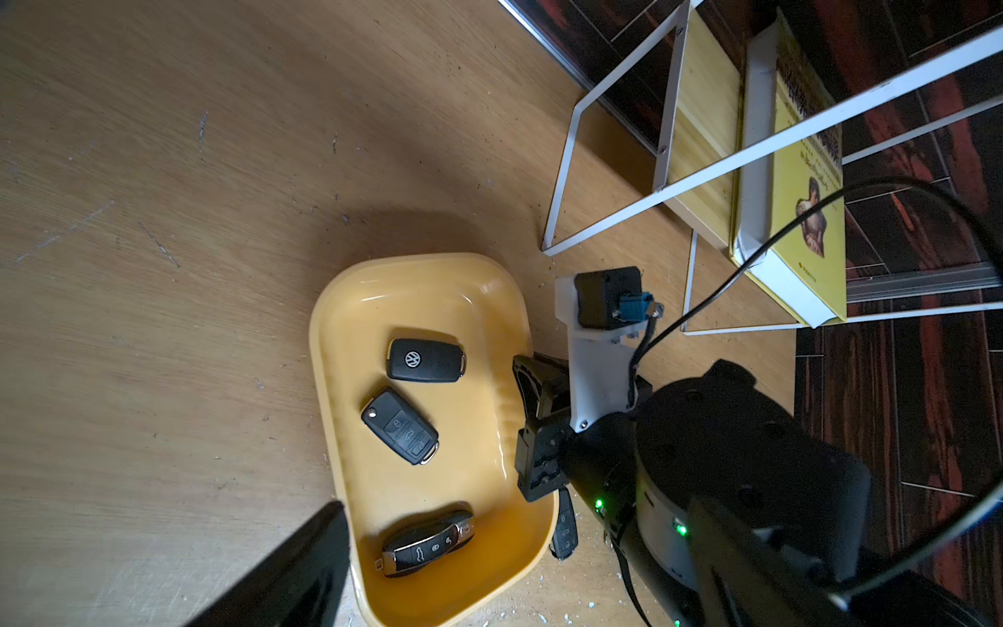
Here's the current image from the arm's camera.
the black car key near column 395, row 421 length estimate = 6.8 cm
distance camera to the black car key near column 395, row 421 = 28.4 cm
